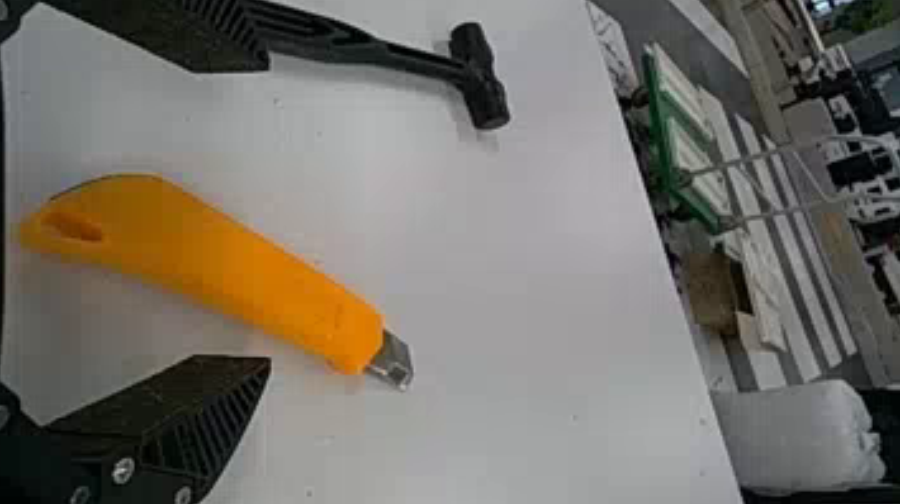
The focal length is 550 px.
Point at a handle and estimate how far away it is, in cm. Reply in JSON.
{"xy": [125, 224], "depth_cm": 16.3}
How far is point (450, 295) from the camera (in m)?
0.29
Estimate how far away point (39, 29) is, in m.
0.18
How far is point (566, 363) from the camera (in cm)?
34.2
